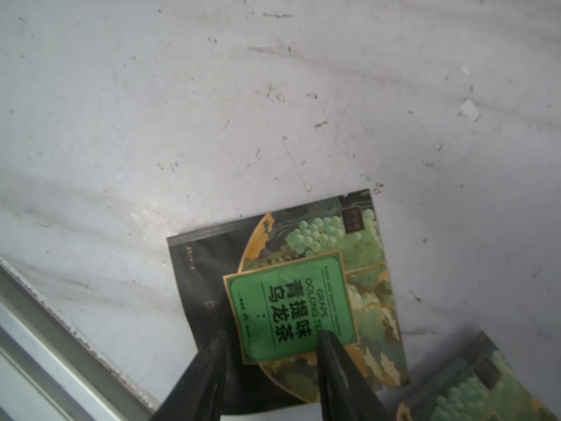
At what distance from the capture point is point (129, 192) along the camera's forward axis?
10.5 centimetres

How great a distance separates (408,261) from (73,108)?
0.16m

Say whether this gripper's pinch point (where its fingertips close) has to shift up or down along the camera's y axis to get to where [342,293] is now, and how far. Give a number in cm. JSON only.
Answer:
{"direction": "up", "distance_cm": 1.8}

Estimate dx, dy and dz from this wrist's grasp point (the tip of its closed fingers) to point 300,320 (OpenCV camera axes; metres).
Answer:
(0.011, -0.007, 0.006)

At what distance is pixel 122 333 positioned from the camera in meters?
0.10

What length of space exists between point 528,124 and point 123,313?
188 mm

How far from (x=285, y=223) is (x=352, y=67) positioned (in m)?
0.07

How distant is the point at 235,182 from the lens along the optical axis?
0.10m

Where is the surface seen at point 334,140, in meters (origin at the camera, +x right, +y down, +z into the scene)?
(0.023, -0.028, 0.102)

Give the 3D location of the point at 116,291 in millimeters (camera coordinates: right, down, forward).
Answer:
(-75, 34, 105)

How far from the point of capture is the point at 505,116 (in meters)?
0.10

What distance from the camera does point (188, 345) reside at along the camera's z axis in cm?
10.4

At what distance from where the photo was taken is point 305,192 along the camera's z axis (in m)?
0.10

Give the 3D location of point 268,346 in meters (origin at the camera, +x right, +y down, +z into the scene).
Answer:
(-0.005, 0.054, 0.101)

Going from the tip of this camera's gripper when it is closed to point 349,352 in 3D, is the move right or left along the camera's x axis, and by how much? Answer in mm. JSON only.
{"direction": "right", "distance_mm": 32}

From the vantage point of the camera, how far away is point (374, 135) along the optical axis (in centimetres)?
10.1

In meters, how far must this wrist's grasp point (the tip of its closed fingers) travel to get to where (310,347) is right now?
0.02

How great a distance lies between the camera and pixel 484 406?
0.09 metres

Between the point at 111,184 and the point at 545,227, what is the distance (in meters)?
0.18

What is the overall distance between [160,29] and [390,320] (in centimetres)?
15.7

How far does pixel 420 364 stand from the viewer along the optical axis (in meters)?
0.10
